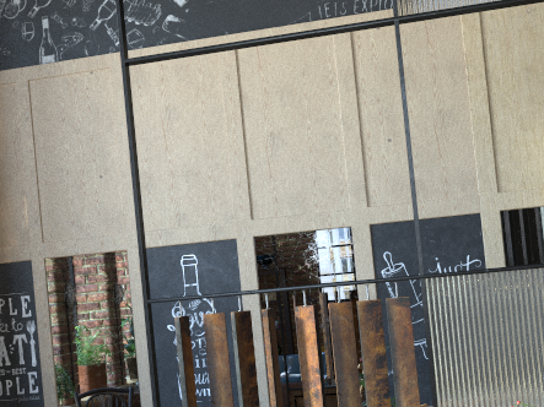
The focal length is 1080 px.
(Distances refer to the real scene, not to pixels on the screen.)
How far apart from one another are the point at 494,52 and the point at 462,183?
54 centimetres

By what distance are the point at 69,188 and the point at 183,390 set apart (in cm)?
209

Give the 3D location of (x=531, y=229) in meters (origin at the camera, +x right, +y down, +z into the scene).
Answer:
(1.01, 0.11, 4.58)

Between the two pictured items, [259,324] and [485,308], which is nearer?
[485,308]

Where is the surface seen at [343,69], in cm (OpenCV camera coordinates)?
(28, -56, 469)

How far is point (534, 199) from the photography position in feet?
15.0

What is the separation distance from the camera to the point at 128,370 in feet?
15.5

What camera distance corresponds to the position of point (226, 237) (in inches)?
185

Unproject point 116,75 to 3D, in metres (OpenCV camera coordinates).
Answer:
(-0.69, -0.57, 4.79)

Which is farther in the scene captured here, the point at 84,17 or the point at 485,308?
the point at 84,17

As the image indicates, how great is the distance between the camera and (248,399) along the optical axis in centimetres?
290

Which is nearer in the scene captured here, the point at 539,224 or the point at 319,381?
the point at 319,381

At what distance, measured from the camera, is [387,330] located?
4614 millimetres

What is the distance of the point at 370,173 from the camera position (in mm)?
4662

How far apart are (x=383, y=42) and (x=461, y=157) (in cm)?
57

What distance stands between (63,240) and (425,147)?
1591 mm

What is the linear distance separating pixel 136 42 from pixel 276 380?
234 centimetres

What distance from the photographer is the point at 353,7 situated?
15.5 ft

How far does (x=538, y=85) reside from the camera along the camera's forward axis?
4.62 meters

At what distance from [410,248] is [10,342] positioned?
1.79 meters

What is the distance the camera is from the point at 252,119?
4.72 meters
